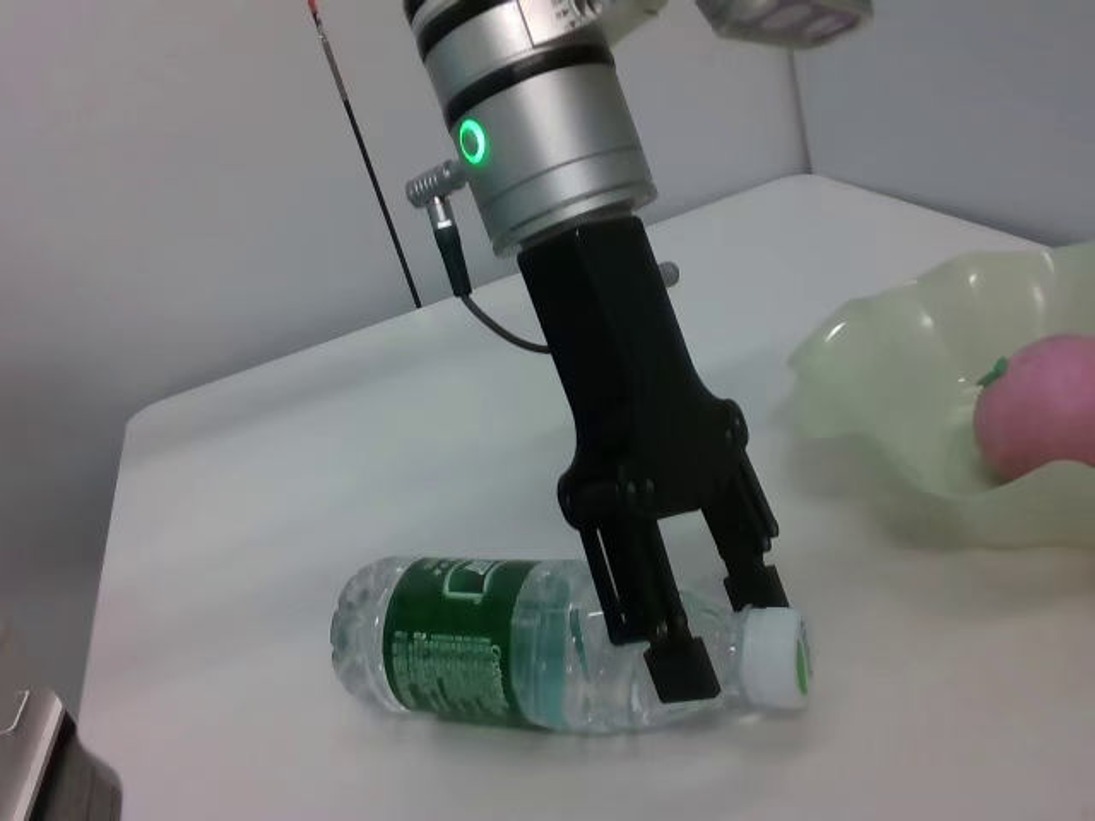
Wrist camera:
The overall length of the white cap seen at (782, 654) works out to 1.4 inches.
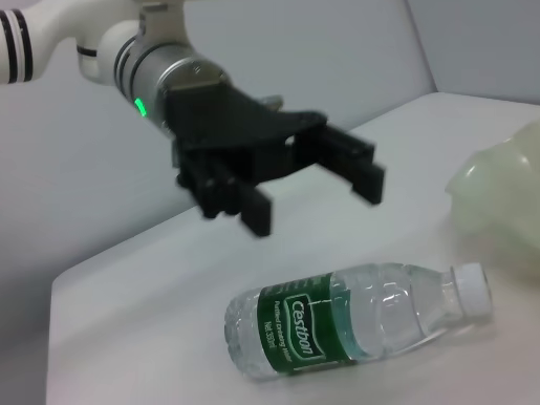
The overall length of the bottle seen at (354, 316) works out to 7.0 inches.
